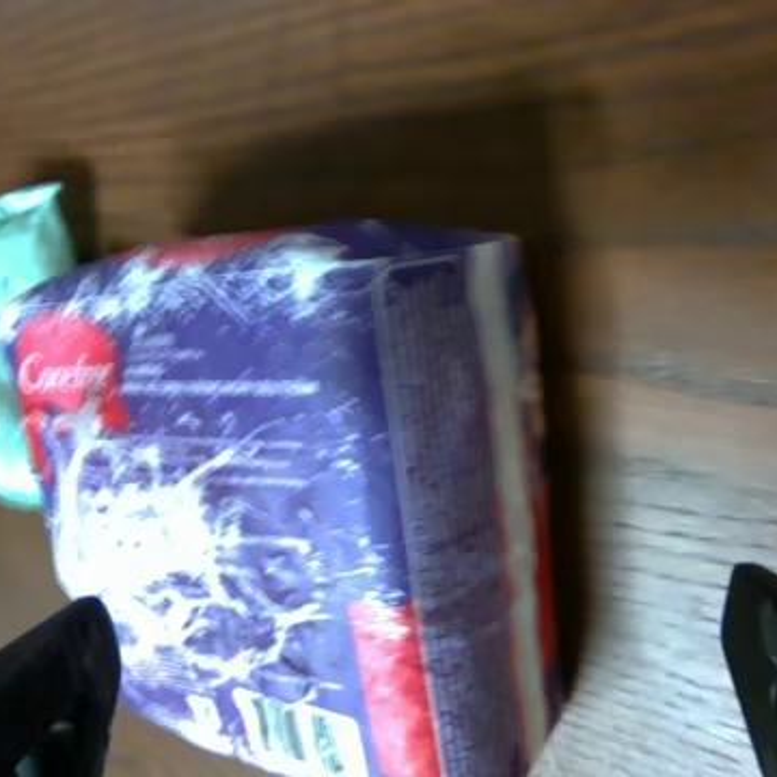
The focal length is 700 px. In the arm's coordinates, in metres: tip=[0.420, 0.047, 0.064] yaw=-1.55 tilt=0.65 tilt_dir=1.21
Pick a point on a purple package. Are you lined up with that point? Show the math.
Purple package: pixel (279, 385)
Spot straight below the gripper: (593, 489)
Error right in the picture: about -0.036 m
Error up in the picture: about 0.028 m
Picture right, in the arm's axes = (cos(yaw), sin(yaw)) = (cos(-1.55), sin(-1.55)) = (0.021, -1.000)
Picture up, in the arm's axes = (-sin(yaw), cos(yaw)) = (1.000, 0.021)
Move = error right * picture right + error up * picture up = -0.036 * (0.021, -1.000) + 0.028 * (1.000, 0.021) = (0.027, 0.037) m
New position = tip + move = (0.420, 0.047) + (0.027, 0.037) = (0.447, 0.084) m
Length of the move = sqrt(0.027^2 + 0.037^2) = 0.046 m
Lined up (within 0.02 m)? 0.046 >= 0.02, so no
